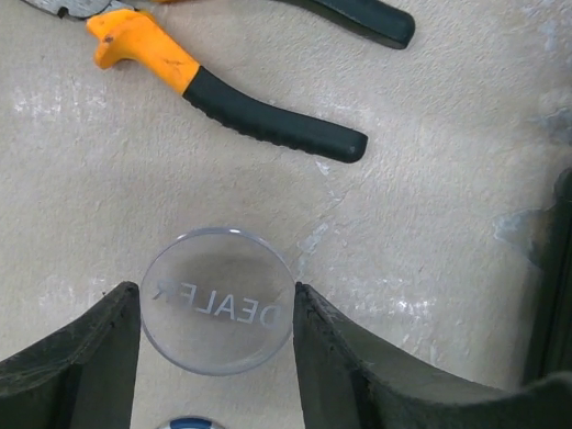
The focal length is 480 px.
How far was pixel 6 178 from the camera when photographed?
15.9 cm

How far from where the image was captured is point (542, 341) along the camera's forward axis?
17.5cm

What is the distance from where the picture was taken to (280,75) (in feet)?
0.525

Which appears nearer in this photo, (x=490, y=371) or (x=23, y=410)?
(x=23, y=410)

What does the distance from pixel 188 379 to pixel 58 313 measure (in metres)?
0.056

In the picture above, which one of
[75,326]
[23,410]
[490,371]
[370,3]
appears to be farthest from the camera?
[490,371]

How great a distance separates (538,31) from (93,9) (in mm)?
142

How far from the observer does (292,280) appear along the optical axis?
0.165m

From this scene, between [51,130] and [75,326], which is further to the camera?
[51,130]

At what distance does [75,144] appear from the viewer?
6.24 inches

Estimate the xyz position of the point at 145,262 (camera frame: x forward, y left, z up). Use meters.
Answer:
(0.170, 0.052, -0.018)

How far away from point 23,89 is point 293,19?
94 millimetres

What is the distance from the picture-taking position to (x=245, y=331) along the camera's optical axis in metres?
0.150

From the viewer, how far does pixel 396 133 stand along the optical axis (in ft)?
0.550

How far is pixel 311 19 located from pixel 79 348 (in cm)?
12.3

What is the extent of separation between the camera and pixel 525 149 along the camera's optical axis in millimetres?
173

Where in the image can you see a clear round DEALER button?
(217,302)

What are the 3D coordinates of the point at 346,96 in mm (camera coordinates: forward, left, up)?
(163, -20, 40)
